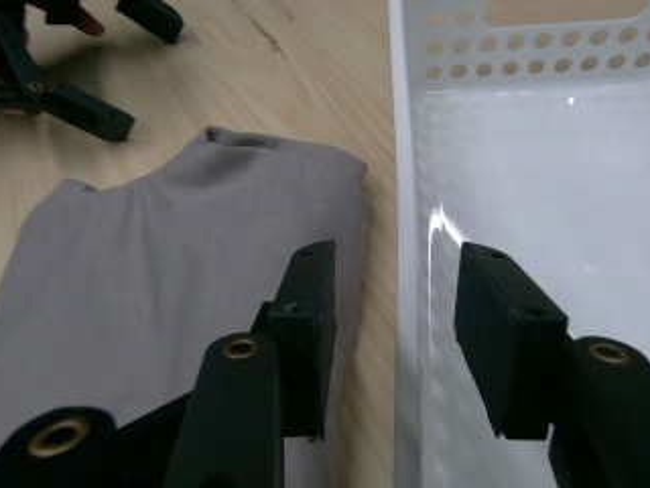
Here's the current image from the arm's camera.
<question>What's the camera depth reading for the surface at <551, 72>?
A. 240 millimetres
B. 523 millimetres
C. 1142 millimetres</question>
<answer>A. 240 millimetres</answer>
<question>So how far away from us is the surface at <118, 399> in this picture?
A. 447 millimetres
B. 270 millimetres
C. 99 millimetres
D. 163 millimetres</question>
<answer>D. 163 millimetres</answer>
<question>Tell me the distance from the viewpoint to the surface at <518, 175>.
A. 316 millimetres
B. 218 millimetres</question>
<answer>B. 218 millimetres</answer>
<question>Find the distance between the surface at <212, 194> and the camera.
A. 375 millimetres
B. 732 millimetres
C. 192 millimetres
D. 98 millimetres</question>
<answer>C. 192 millimetres</answer>
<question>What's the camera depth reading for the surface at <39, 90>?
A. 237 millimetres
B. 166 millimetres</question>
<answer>A. 237 millimetres</answer>
